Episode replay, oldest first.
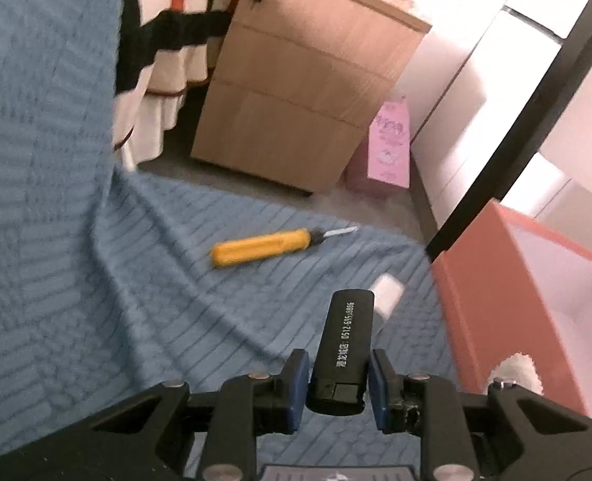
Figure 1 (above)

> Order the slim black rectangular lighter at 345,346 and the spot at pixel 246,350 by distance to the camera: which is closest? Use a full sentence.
For the slim black rectangular lighter at 345,346 versus the spot at pixel 246,350, closer to the camera is the slim black rectangular lighter at 345,346.
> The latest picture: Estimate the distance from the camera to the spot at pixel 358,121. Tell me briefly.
The depth of the spot at pixel 358,121 is 92.9 centimeters.
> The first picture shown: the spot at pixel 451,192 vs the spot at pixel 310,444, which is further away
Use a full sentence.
Of the two, the spot at pixel 451,192 and the spot at pixel 310,444, the farther is the spot at pixel 451,192.
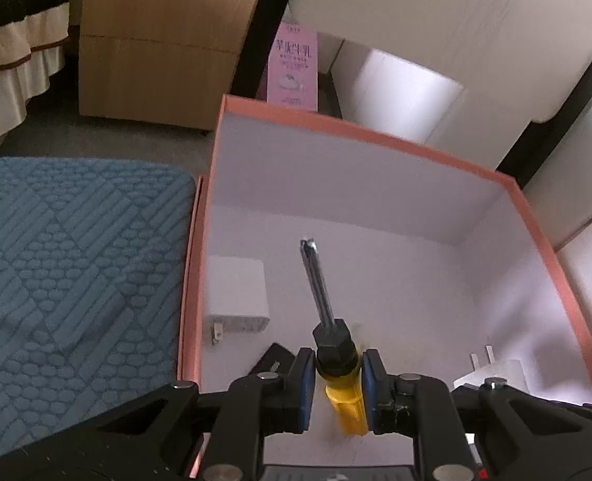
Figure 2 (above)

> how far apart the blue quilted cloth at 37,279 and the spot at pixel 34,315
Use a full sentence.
A string stretched from the blue quilted cloth at 37,279 to the spot at pixel 34,315 would measure 3.1 centimeters.
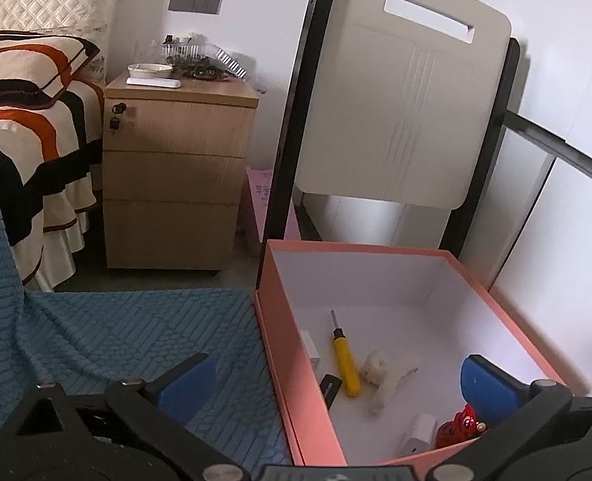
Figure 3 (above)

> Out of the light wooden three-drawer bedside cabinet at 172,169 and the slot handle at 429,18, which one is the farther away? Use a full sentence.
Measured from the camera, the farther of the light wooden three-drawer bedside cabinet at 172,169 and the slot handle at 429,18 is the light wooden three-drawer bedside cabinet.
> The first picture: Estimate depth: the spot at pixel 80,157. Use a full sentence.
The spot at pixel 80,157 has a depth from the camera of 28.4 centimeters.
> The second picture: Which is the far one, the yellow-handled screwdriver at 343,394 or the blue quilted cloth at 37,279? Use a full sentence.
Of the yellow-handled screwdriver at 343,394 and the blue quilted cloth at 37,279, the one farther from the camera is the blue quilted cloth.
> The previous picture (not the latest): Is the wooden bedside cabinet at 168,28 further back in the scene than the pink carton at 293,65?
no
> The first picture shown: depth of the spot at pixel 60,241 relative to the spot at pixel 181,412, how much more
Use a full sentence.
Relative to the camera, the spot at pixel 60,241 is deeper than the spot at pixel 181,412 by 17.7 centimeters.
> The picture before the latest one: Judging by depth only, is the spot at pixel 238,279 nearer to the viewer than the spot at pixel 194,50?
yes
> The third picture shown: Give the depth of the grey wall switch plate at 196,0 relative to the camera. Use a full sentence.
The camera depth at the grey wall switch plate at 196,0 is 113.4 centimeters.
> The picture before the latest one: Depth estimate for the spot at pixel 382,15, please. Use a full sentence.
From where the picture was taken, the spot at pixel 382,15 is about 26.3 centimeters away.
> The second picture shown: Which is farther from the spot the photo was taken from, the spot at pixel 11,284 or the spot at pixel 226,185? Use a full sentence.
Of the spot at pixel 11,284 and the spot at pixel 226,185, the more remote from the camera is the spot at pixel 226,185.
